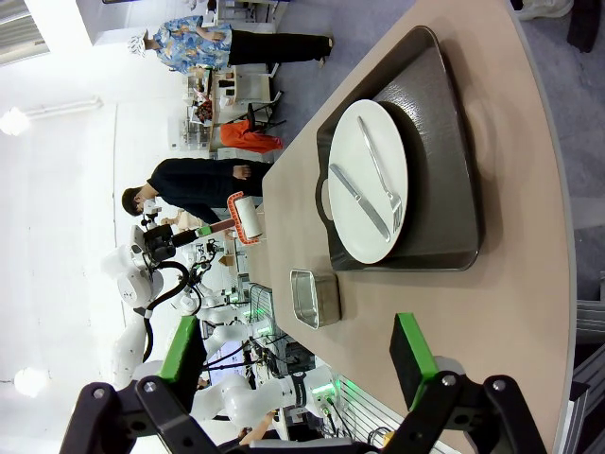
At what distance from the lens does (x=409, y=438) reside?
0.08 metres

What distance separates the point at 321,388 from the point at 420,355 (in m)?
1.13

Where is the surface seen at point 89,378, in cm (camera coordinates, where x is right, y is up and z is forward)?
(-282.1, -192.1, 358.5)

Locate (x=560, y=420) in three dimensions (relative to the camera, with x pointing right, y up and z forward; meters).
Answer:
(0.246, -0.180, 0.224)

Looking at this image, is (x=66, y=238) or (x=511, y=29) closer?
(x=511, y=29)

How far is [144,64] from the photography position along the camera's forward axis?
3.76 metres

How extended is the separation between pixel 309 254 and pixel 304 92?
2810 mm

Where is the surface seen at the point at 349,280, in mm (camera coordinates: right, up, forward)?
(90, -94, 667)

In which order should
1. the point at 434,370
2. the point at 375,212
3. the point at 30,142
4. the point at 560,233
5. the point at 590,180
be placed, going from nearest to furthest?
the point at 434,370 < the point at 560,233 < the point at 375,212 < the point at 590,180 < the point at 30,142

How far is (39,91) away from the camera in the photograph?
3.33m

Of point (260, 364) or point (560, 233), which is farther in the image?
point (260, 364)

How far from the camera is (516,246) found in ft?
0.95

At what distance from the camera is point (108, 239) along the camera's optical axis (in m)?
3.90

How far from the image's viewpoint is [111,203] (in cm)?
394.7

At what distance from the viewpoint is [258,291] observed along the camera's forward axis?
2649 millimetres

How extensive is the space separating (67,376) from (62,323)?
72.9 centimetres

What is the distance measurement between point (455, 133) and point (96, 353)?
4.69 metres

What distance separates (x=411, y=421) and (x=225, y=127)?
426.1 cm

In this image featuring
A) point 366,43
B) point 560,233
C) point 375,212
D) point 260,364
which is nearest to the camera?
point 560,233

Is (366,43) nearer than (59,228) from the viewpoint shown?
Yes

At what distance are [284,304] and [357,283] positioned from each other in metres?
0.59

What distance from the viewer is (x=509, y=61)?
26.3 cm

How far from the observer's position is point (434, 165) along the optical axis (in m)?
0.40
